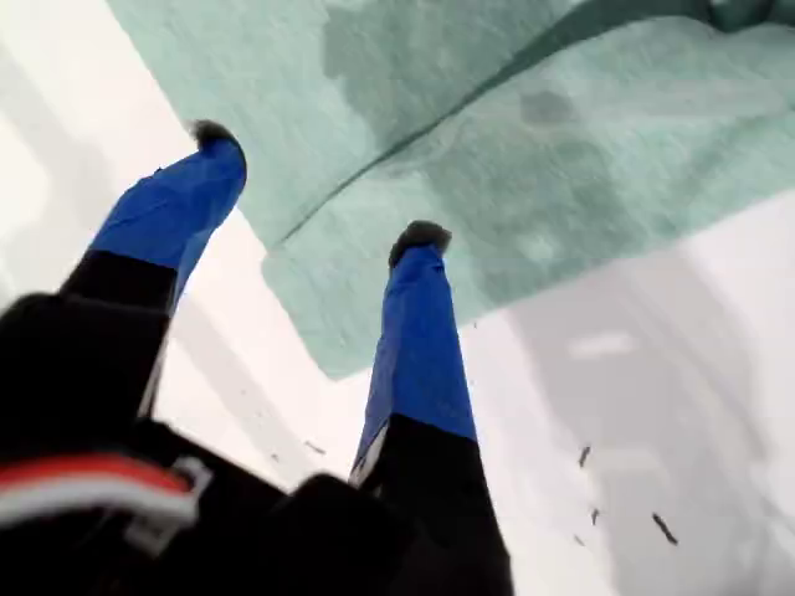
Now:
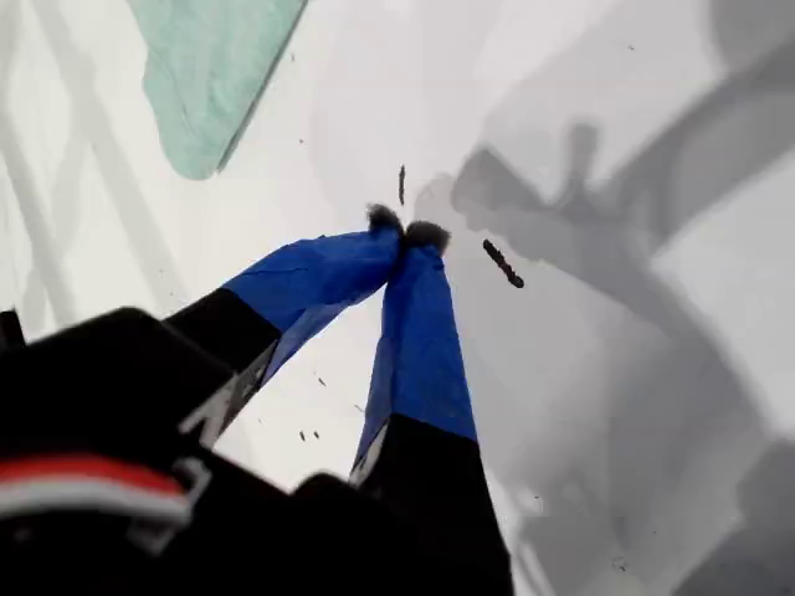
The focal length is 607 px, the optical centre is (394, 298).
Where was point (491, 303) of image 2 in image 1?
[621, 442]
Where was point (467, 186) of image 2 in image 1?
[616, 369]
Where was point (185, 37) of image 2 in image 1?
[307, 166]
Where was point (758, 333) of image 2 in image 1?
out of view
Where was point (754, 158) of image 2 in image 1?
out of view
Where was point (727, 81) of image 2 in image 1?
out of view
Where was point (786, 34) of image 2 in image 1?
out of view
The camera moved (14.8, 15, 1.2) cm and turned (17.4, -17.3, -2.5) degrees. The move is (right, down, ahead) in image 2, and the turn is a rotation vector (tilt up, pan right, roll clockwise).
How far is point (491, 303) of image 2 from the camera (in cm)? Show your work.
Match in image 1: (621, 442)
Lens distortion: small
Corrected for the turn = (621, 442) rotated by (-17.4, 17.3, 2.5) degrees = (912, 736)
Shift in y = 736 - 303 = 433 px
Pixels from centre = 736 - 298 = 438 px
Depth = (focal length × move down - pixels from centre × move ahead) / shift = (607 × 15 - 438 × 1.2) / 433 = (9105 - 525.6) / 433 = 8579.4 / 433 = 19.8 cm
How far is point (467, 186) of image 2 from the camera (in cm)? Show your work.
Match in image 1: (616, 369)
Lens distortion: small
Corrected for the turn = (616, 369) rotated by (-17.4, 17.3, 2.5) degrees = (889, 624)
Shift in y = 624 - 186 = 438 px
Pixels from centre = 624 - 298 = 326 px
Depth = (focal length × move down - pixels from centre × move ahead) / shift = (607 × 15 - 326 × 1.2) / 438 = (9105 - 391.2) / 438 = 8713.8 / 438 = 19.9 cm
